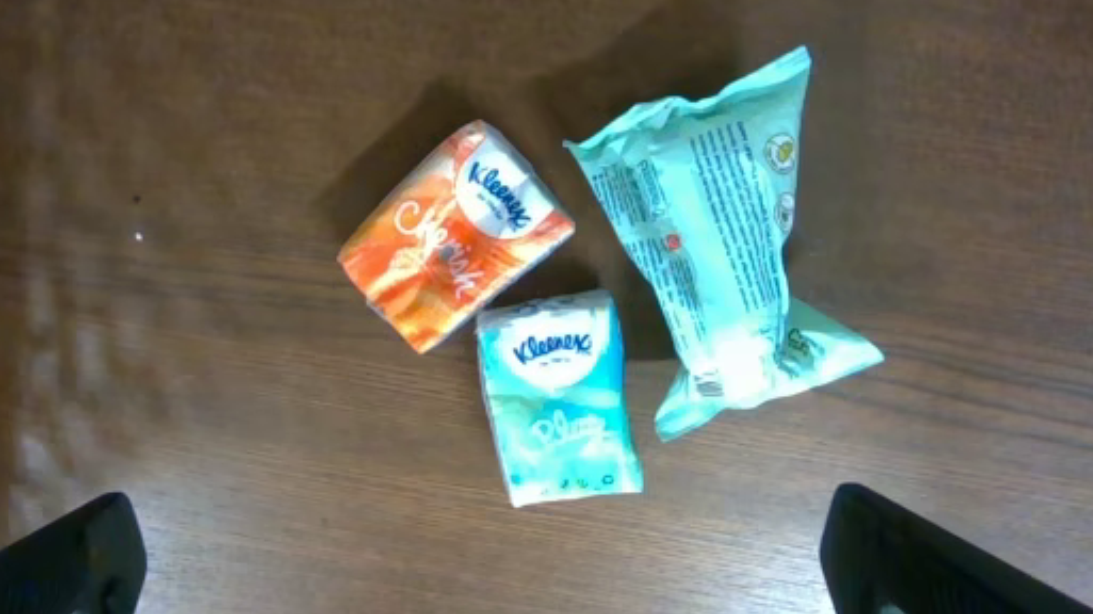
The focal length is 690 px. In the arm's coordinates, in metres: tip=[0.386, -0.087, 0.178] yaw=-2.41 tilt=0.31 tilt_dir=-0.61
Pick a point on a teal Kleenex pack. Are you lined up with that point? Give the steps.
Teal Kleenex pack: at (550, 342)
Spot straight below the gripper: (519, 306)
Gap right in the picture: about 0.012 m
Gap up in the picture: about -0.012 m
Picture right, in the arm's axes = (cos(yaw), sin(yaw)) = (cos(-2.41), sin(-2.41)) = (-0.744, -0.668)
Picture up, in the arm's axes = (-sin(yaw), cos(yaw)) = (0.668, -0.744)
Move = gap right * picture right + gap up * picture up = 0.012 * (-0.744, -0.668) + (-0.012) * (0.668, -0.744) = (-0.017, 0.001) m
New position = tip + move = (0.386, -0.087) + (-0.017, 0.001) = (0.369, -0.086) m
Length of the move = sqrt((-0.017)^2 + 0.001^2) = 0.017 m
Lined up (within 0.02 m)? 0.017 < 0.02, so yes
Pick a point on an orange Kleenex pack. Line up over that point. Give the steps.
Orange Kleenex pack: at (469, 220)
Spot straight below the gripper: (519, 306)
Gap right in the picture: about -0.018 m
Gap up in the picture: about 0.031 m
Picture right, in the arm's axes = (cos(yaw), sin(yaw)) = (cos(-2.41), sin(-2.41)) = (-0.744, -0.668)
Picture up, in the arm's axes = (-sin(yaw), cos(yaw)) = (0.668, -0.744)
Move = gap right * picture right + gap up * picture up = -0.018 * (-0.744, -0.668) + 0.031 * (0.668, -0.744) = (0.034, -0.011) m
New position = tip + move = (0.386, -0.087) + (0.034, -0.011) = (0.420, -0.098) m
Length of the move = sqrt(0.034^2 + (-0.011)^2) = 0.036 m
Lined up before the move (within 0.02 m)? 0.036 >= 0.02, so no
